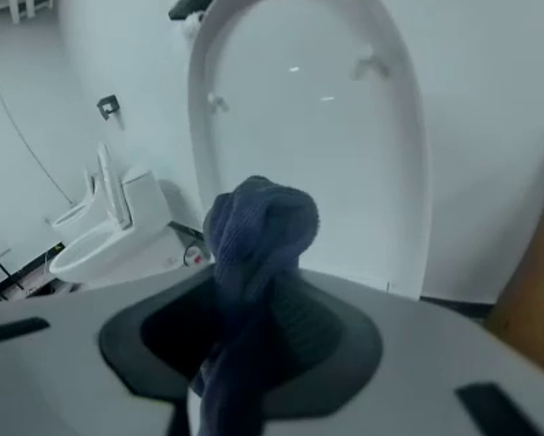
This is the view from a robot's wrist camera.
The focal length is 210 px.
what is distance of the raised lid near (313, 121) to the camera Around 27 cm.
Give the 3D distance separating the point at (410, 23) and the raised lid near (313, 121). I'd say 29 cm.
I want to know how far the point at (410, 23) is from the camera. Somewhere near 24 cm.
